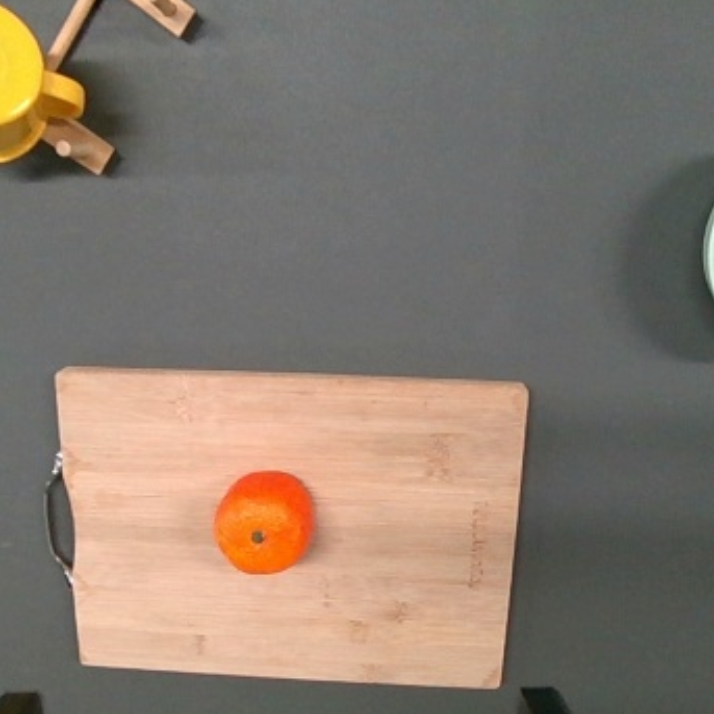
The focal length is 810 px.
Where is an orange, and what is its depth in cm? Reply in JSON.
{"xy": [267, 511], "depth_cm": 53.1}
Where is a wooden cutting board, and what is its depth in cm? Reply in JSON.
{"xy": [409, 465], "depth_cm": 57.0}
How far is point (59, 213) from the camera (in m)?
0.548
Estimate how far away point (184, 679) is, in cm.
64.7
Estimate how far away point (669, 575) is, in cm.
59.4
